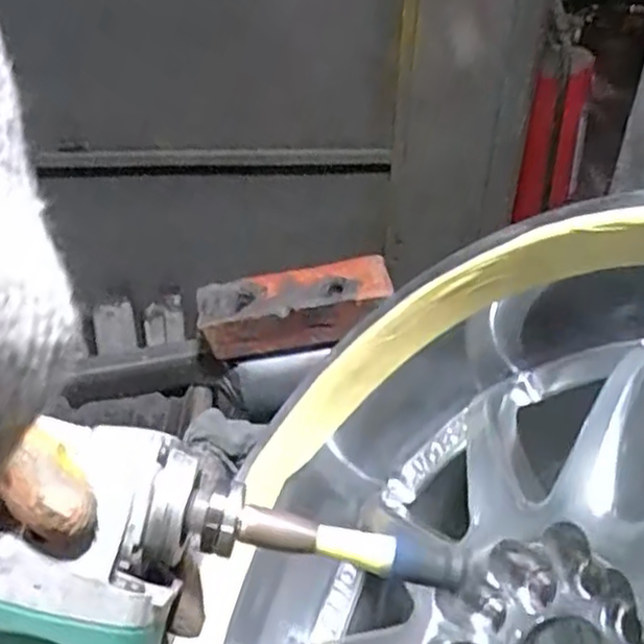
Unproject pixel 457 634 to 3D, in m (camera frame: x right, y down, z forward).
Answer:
(0.074, 0.170, 0.410)

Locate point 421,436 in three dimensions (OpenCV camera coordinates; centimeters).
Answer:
(7.3, 8.5, 55.5)

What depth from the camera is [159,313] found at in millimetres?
1592

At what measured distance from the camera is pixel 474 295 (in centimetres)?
47.8

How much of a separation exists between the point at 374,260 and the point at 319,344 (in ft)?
0.297

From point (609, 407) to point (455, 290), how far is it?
0.118 m

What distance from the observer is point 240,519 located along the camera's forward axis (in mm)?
282

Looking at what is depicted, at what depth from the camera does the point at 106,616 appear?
0.245 m

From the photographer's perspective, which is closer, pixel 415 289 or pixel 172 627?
pixel 172 627

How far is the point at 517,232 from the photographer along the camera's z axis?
0.456 metres

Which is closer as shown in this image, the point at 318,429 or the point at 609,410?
the point at 609,410

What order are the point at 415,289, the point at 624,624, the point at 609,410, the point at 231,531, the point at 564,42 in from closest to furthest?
the point at 231,531
the point at 624,624
the point at 609,410
the point at 415,289
the point at 564,42

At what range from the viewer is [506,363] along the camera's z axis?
529 mm

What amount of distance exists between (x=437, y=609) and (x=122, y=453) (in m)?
0.220

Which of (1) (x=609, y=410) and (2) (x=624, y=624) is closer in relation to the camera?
(2) (x=624, y=624)

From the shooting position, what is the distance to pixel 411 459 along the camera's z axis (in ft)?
1.821

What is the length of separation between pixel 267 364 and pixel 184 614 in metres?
0.377

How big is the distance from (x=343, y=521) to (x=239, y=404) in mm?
181

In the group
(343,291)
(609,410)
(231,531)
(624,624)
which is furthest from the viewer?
(343,291)

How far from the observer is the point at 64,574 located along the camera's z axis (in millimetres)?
245

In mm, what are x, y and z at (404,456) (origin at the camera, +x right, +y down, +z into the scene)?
(61, 100, 559)

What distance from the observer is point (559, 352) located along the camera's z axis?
50.7 cm

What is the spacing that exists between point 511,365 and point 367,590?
7.52 inches
